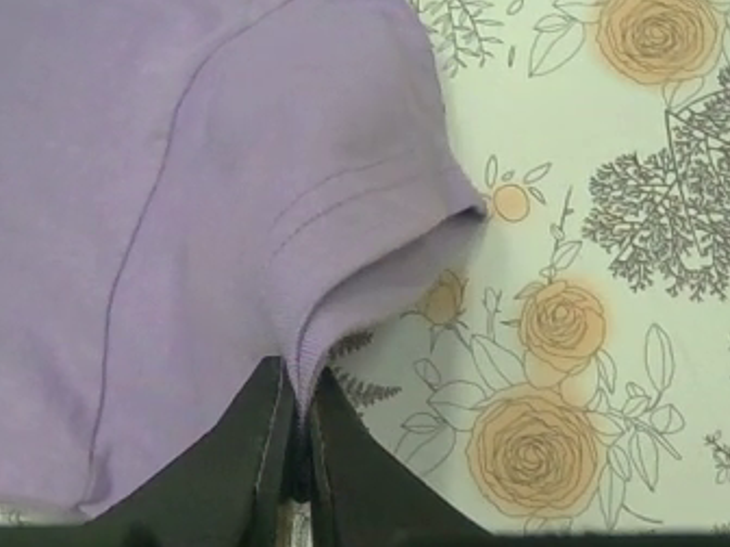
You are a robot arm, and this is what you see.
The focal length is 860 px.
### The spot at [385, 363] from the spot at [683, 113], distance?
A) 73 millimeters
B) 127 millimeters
B)

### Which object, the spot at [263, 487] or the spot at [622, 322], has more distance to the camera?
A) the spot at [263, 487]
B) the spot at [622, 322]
B)

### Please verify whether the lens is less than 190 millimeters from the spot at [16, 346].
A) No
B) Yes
A)

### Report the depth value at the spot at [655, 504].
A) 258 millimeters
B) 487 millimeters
A)

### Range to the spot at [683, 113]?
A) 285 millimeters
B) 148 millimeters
A)

